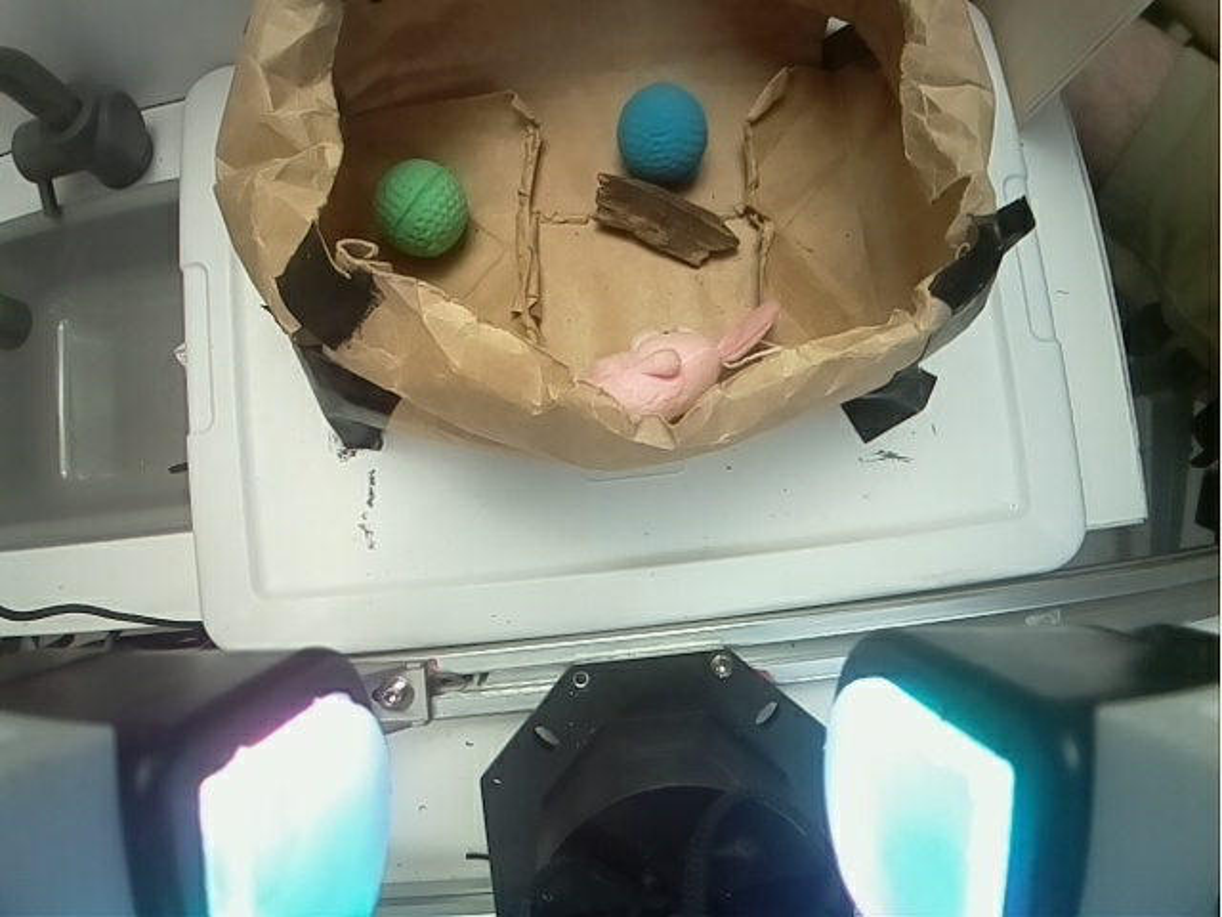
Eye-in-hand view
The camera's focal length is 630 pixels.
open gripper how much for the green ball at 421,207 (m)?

It measures about 0.038 m.

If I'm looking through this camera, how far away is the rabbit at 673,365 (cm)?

Close to 24.9 cm.

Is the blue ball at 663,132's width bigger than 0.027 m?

Yes

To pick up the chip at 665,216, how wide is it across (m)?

0.025 m, roughly.

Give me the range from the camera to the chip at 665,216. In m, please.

0.281 m from the camera.

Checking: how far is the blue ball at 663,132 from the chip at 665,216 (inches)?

I get 1.4 in.

